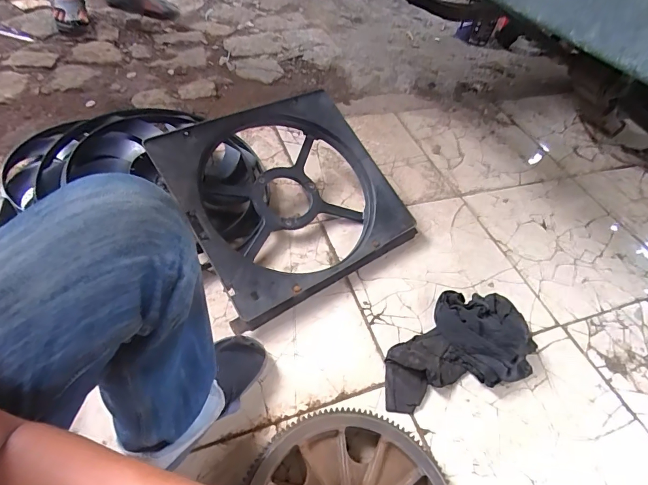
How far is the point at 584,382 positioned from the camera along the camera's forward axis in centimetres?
77.0

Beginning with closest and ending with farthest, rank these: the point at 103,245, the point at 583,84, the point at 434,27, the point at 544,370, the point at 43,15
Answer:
the point at 103,245 → the point at 583,84 → the point at 544,370 → the point at 43,15 → the point at 434,27

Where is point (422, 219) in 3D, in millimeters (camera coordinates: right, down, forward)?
(248, -58, 1006)

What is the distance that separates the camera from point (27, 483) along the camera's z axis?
0.240m

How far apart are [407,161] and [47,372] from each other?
3.326ft

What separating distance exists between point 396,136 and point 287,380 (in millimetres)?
807

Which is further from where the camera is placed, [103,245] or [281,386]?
[281,386]

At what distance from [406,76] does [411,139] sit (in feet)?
0.944

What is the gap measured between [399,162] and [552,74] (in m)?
0.818

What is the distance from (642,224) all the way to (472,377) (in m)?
0.744

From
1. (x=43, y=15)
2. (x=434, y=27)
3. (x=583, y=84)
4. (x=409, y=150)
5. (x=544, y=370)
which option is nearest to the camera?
(x=583, y=84)

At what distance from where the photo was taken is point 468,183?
112.8 centimetres

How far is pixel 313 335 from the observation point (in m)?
0.765

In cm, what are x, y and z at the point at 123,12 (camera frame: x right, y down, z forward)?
(-71.8, -82.2, 140.8)

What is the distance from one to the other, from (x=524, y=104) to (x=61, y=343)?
1521mm

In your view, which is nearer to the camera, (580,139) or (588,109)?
(588,109)

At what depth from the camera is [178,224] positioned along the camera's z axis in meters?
0.324

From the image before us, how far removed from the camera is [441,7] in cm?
113.3

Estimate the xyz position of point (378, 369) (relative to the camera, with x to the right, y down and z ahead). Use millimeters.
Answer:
(101, 236, 742)

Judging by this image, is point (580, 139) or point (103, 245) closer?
point (103, 245)

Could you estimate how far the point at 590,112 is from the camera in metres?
0.706

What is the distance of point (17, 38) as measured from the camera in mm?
1222

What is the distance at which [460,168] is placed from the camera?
115.8 centimetres
